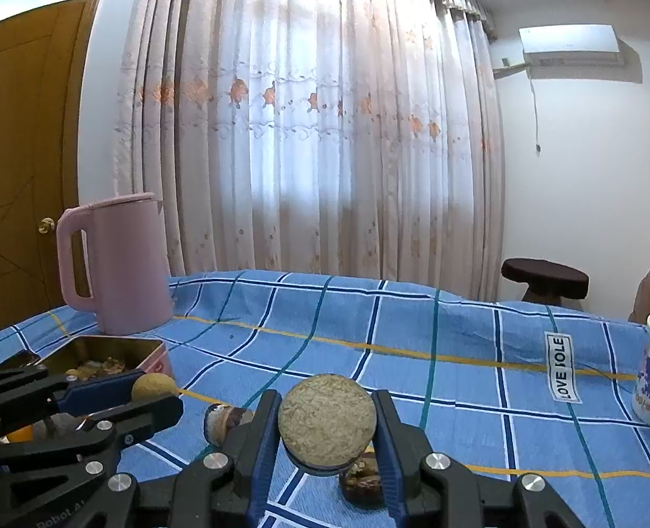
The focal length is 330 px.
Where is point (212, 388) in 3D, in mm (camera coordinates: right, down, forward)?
(-113, 121, 292)

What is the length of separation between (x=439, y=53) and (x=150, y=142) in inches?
69.02

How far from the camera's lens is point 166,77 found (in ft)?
2.971

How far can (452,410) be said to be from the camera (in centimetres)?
25.0

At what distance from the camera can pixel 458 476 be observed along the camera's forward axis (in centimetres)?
6.1

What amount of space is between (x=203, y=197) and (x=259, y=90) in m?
0.486

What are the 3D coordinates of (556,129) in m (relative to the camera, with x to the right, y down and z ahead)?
(1.673, -1.071, 1.798)

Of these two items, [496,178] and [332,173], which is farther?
[496,178]

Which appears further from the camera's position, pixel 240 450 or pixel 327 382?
pixel 327 382

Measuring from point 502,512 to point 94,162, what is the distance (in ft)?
4.091

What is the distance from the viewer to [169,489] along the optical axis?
0.061 m

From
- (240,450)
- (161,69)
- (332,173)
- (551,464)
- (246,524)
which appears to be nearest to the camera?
(246,524)

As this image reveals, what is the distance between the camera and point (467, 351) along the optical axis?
33.0 centimetres

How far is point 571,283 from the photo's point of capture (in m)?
1.492

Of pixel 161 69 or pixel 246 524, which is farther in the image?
pixel 161 69

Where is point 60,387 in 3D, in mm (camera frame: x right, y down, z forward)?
(-140, 58, 119)

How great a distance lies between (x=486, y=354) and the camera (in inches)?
12.60

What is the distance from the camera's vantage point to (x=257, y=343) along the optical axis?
1.297ft

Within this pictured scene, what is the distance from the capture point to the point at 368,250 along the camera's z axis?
1.477 metres

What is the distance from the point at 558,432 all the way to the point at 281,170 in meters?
1.264

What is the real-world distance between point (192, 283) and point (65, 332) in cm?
25.3

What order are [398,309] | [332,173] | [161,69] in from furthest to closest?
[332,173]
[161,69]
[398,309]

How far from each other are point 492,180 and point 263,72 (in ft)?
5.649
